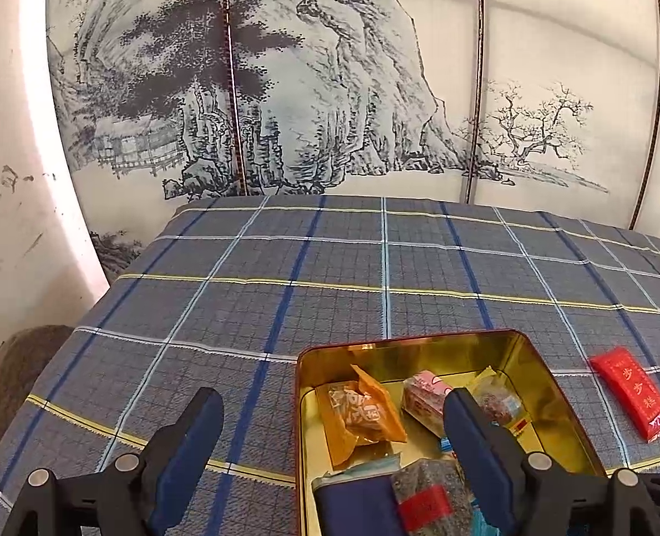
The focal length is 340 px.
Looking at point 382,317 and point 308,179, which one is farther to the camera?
point 308,179

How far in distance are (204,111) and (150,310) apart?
18.68 inches

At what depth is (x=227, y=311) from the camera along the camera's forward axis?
1.123 ft

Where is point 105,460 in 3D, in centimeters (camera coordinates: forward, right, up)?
(18.8, -17.4, -14.2)

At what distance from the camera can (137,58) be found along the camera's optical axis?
546 mm

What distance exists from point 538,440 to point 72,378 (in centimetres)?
42.0

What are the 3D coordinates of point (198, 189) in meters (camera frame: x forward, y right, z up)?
(0.728, -0.298, 0.184)

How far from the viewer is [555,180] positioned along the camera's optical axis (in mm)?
645

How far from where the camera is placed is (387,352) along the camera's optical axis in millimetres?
235

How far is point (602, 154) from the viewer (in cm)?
58.3

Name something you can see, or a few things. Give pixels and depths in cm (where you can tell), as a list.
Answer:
- red packet [633,394]
- orange pack [361,416]: 19.8 cm
- gold tin [542,363]: 20.4 cm
- red label [433,508]: 13.8 cm

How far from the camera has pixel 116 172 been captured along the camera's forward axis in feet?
2.279

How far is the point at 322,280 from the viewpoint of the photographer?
387 mm

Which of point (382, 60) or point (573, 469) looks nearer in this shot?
point (573, 469)

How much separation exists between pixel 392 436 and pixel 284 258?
28.5 centimetres

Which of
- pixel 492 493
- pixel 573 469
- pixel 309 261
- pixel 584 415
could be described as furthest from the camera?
pixel 309 261

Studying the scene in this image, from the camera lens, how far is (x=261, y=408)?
0.241 meters

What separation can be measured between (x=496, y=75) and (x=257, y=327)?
0.663 meters
